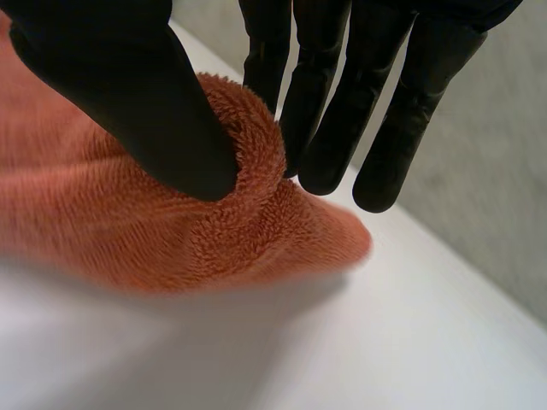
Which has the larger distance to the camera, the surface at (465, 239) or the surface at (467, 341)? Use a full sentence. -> Of the surface at (465, 239) and the surface at (467, 341), the camera is farther from the surface at (465, 239).
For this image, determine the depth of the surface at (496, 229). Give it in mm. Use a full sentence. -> The distance between the lens and the surface at (496, 229) is 527 mm.
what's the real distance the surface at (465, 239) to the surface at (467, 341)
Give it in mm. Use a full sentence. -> The surface at (465, 239) and the surface at (467, 341) sit about 218 mm from each other.
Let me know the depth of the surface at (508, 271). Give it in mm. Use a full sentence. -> The camera is separated from the surface at (508, 271) by 524 mm.
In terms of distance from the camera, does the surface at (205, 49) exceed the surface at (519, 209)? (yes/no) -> Yes.
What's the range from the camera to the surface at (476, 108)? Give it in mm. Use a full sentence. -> From where the picture was taken, the surface at (476, 108) is about 525 mm away.
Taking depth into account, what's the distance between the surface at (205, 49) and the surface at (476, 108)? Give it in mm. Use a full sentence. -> The Euclidean distance from the surface at (205, 49) to the surface at (476, 108) measures 593 mm.
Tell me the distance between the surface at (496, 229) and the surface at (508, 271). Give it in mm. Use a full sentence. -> The Euclidean distance from the surface at (496, 229) to the surface at (508, 271) measures 68 mm.
